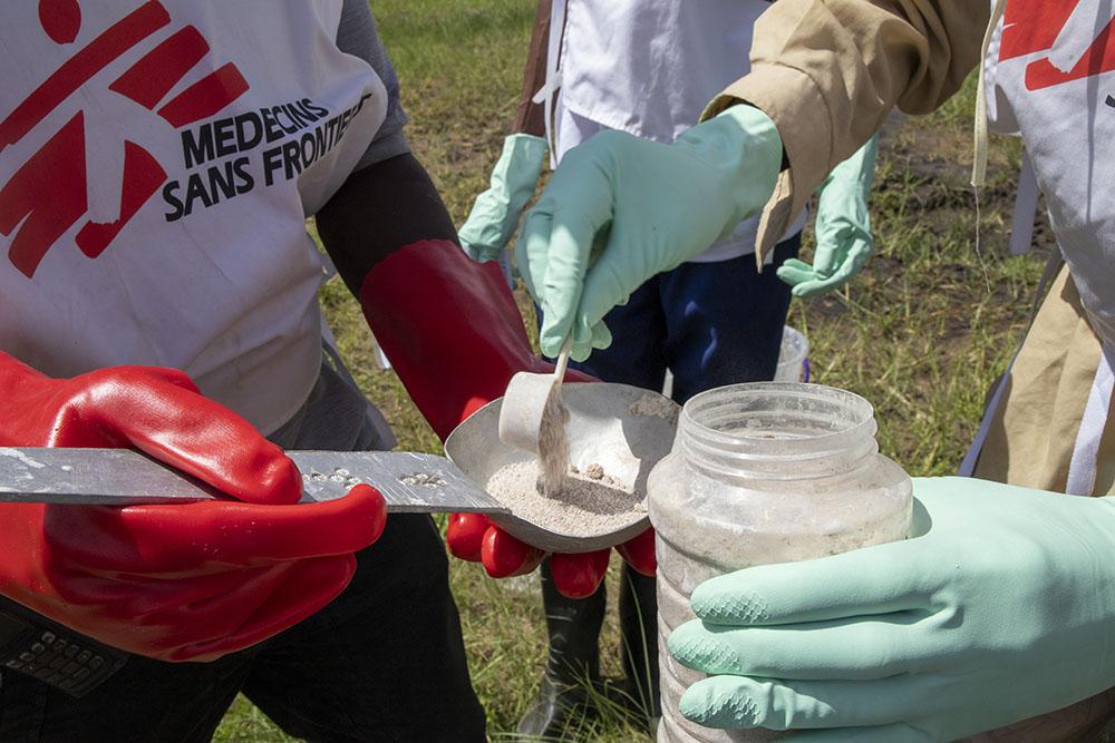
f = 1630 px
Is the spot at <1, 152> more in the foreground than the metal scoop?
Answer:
Yep.
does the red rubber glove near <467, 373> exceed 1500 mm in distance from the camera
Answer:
Nope.
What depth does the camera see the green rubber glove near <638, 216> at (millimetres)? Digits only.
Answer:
1032
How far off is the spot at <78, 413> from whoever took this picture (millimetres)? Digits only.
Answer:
798
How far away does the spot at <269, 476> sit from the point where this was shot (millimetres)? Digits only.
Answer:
782
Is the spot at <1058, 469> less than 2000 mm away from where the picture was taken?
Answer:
Yep.
